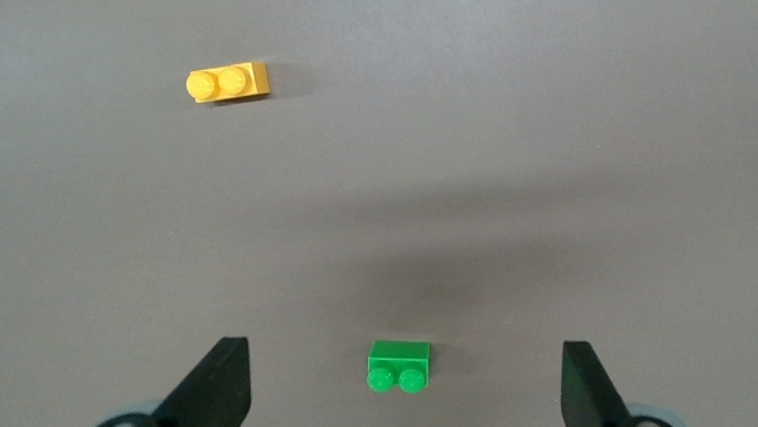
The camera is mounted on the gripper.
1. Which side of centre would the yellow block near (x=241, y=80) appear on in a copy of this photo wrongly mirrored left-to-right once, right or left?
right
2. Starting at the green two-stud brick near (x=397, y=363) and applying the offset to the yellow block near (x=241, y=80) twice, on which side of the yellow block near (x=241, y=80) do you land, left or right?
left
